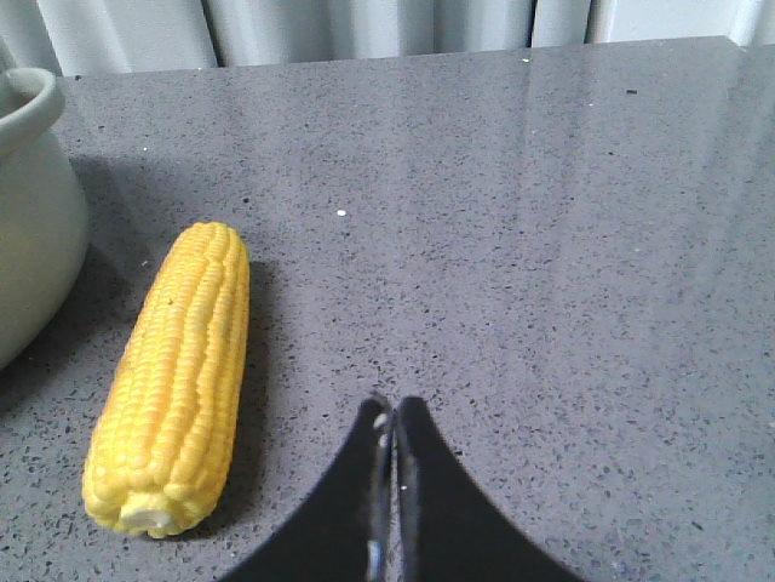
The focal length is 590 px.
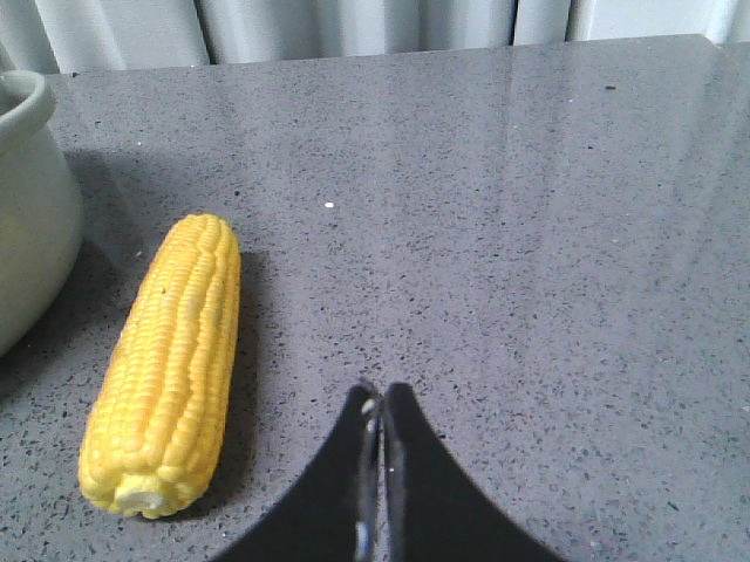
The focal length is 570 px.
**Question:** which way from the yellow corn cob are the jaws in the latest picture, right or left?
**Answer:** right

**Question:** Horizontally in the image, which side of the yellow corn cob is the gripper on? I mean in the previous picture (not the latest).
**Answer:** right

